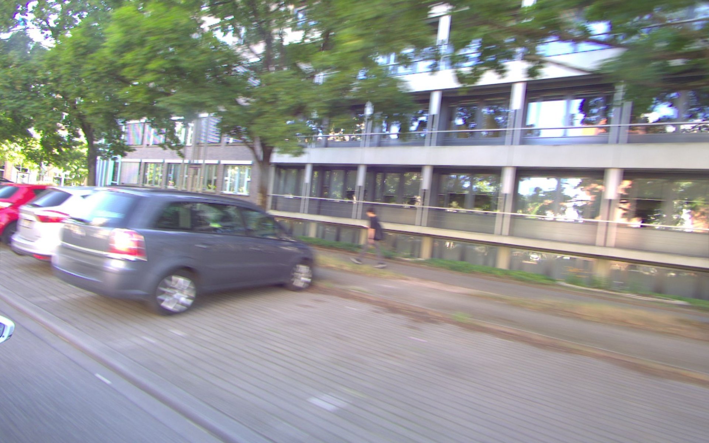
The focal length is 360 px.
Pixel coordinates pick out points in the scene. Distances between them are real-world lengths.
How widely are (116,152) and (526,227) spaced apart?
76.5ft

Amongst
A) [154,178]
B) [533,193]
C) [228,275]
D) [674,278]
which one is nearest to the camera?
[228,275]

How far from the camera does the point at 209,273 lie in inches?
202

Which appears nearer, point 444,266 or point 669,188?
point 444,266

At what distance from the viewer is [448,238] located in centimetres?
1802

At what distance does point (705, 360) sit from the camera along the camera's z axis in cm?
496

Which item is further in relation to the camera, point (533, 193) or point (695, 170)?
point (533, 193)

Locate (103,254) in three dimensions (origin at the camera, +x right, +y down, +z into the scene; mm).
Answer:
(-2919, 258, 4208)

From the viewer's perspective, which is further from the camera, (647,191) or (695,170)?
(647,191)

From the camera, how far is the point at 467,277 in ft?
37.0

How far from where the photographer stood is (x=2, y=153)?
3816 centimetres

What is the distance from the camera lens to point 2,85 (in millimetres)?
11897

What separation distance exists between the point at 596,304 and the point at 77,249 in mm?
9990

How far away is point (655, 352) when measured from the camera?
517cm

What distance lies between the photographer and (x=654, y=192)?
14.1 meters

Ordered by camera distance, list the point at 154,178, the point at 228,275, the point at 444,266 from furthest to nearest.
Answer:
1. the point at 154,178
2. the point at 444,266
3. the point at 228,275

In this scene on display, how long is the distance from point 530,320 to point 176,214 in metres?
5.92

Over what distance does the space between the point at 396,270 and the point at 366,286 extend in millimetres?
3105

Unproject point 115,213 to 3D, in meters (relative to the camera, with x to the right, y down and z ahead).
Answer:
(-2.89, -0.21, 4.37)

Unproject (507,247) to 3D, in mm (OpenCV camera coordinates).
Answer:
(6912, 694, 16590)

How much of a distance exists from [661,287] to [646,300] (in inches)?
217

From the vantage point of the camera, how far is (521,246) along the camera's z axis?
1530cm

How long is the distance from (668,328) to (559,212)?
34.0 ft
